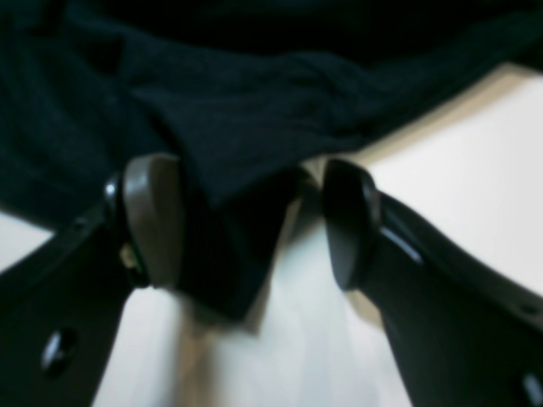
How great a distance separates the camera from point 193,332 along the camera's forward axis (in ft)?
0.360

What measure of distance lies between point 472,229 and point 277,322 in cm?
7.7

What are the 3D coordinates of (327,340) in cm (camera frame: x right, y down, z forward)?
(1.9, 4.7, 10.8)

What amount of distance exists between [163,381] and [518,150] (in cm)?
15.5

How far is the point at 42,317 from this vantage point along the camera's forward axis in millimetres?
56

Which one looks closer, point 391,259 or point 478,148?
point 391,259

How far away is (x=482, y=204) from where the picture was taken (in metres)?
0.117

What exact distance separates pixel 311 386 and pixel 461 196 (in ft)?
0.282

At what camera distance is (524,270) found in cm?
11.1

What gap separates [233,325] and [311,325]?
27mm

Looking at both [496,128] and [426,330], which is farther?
[496,128]

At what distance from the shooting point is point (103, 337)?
75 mm

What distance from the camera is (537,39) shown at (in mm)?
131

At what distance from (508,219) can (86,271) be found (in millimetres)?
136

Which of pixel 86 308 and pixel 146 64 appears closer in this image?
pixel 86 308

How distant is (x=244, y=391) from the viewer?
10.4 centimetres

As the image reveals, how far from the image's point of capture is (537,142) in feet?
0.399

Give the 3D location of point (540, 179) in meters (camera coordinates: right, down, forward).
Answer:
(0.098, -0.009, 0.118)

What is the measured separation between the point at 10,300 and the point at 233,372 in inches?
3.00

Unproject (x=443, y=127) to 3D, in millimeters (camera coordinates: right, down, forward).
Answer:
(67, -30, 125)

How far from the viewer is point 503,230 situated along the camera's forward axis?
11.4 cm
